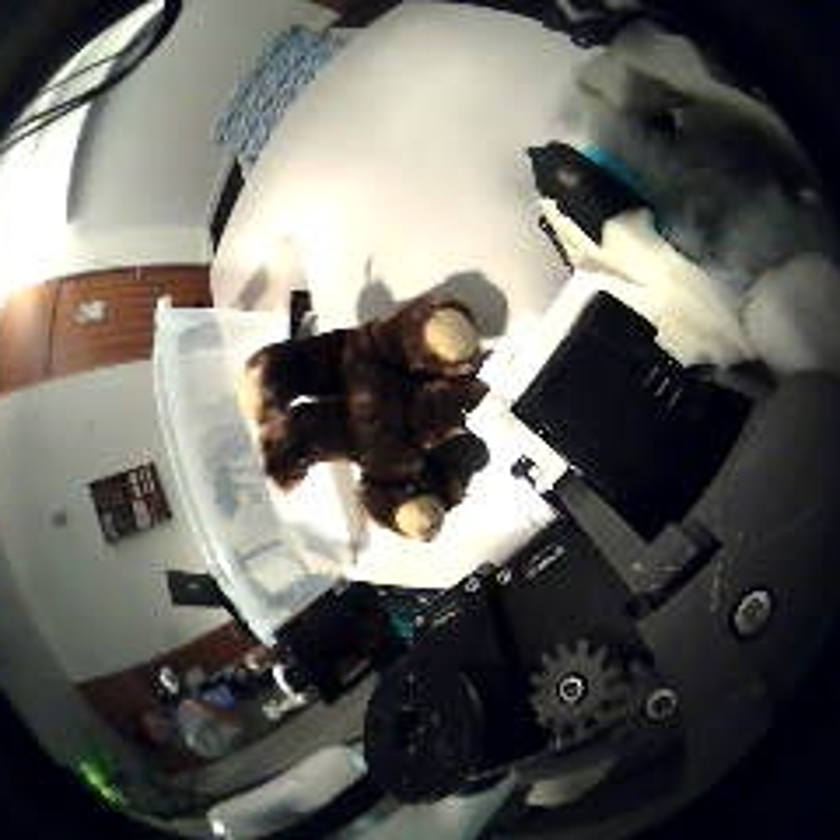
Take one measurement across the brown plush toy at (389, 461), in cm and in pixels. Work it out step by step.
Physical span ~ 16.3 cm
Edge pixels: (347, 332), (414, 538)
Span in the image = sqrt((414 - 347)**2 + (538 - 332)**2) = 217 px
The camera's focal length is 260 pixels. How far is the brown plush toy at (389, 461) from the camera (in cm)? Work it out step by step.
Distance = focal length * physical span / span in the image = 260 * 16.3 / 217 = 19.5 cm
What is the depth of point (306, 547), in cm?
31.5
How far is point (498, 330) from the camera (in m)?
0.188
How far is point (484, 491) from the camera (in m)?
0.223
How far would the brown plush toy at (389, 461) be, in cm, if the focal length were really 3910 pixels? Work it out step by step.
Distance = focal length * physical span / span in the image = 3910 * 16.3 / 217 = 293.7 cm
